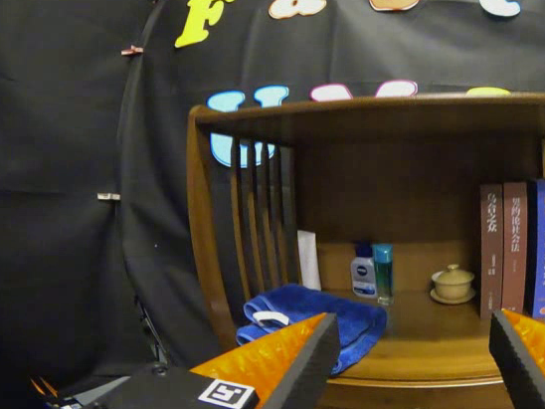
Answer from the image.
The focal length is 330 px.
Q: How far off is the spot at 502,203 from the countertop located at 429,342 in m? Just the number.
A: 0.275
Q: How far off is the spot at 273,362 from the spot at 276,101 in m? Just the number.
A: 1.111
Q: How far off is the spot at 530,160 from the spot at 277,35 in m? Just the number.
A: 1.049
